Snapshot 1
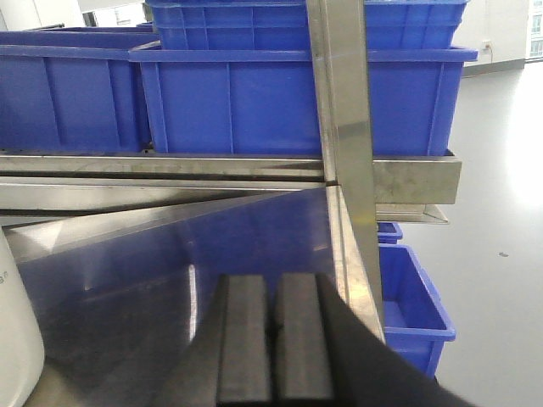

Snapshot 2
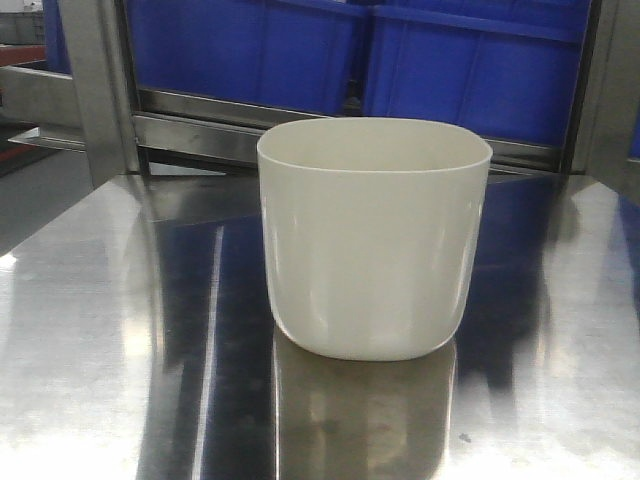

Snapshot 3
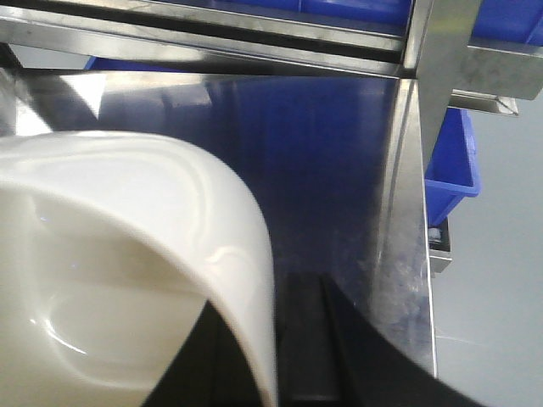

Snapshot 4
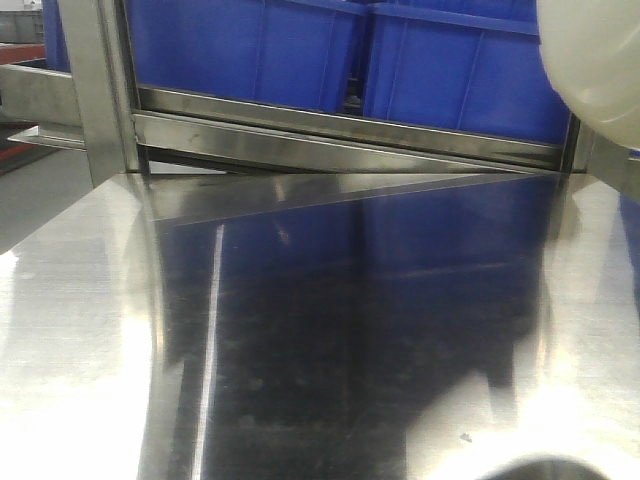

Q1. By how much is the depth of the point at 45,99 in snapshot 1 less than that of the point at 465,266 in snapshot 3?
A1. 513mm

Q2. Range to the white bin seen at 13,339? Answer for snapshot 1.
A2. 272mm

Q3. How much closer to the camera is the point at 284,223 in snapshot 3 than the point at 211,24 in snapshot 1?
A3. 216mm

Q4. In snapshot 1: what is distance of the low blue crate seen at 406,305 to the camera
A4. 1111mm

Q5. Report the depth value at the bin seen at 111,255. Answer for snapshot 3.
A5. 166mm

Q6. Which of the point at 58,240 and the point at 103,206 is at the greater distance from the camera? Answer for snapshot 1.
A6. the point at 103,206

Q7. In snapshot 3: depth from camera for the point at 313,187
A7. 398mm

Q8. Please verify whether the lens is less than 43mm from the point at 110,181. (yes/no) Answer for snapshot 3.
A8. no

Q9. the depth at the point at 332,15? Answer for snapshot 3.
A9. 554mm

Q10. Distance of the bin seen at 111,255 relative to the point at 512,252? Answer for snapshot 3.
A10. 1242mm

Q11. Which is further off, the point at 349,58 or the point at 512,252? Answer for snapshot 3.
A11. the point at 512,252

